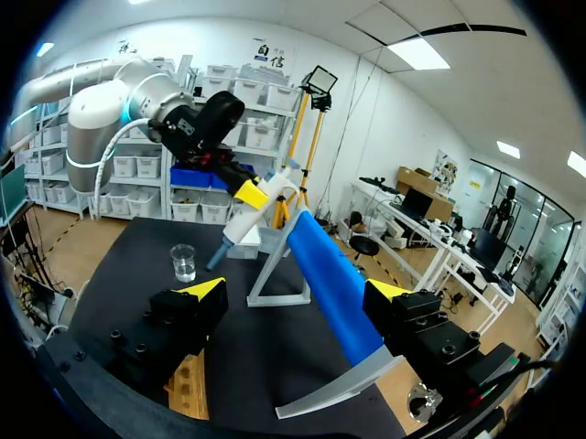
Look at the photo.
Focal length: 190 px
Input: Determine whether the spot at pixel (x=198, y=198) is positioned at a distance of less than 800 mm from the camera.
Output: no
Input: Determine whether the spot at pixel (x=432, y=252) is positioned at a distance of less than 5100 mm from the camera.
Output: yes
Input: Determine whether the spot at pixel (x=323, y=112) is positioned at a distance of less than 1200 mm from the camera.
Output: no
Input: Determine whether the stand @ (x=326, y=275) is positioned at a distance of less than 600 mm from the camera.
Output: yes
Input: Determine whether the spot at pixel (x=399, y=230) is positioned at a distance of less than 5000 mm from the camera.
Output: yes
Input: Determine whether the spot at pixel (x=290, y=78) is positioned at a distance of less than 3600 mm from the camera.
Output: yes
